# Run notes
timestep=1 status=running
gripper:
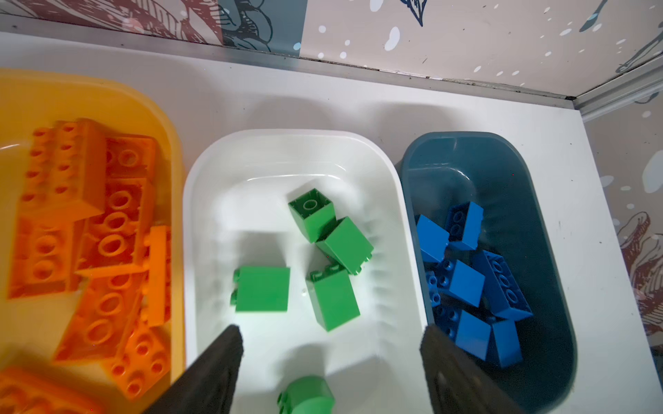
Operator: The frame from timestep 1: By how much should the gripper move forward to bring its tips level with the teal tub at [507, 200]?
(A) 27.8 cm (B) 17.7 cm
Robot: (B)
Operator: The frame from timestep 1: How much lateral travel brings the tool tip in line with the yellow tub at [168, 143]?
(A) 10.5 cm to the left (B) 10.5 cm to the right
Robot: (A)
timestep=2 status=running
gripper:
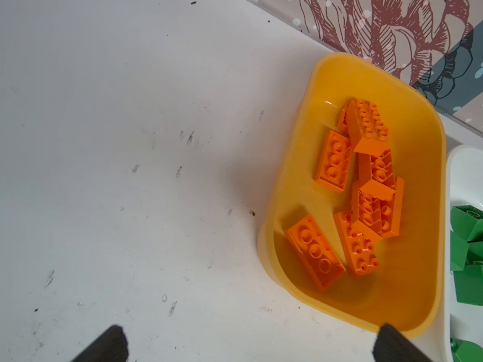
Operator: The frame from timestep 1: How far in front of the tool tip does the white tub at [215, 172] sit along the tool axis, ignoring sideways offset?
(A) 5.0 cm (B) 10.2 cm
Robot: (B)
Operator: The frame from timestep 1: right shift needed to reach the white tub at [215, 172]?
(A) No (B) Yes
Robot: (A)
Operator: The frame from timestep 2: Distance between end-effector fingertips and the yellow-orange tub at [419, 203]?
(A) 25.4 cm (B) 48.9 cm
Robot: (A)
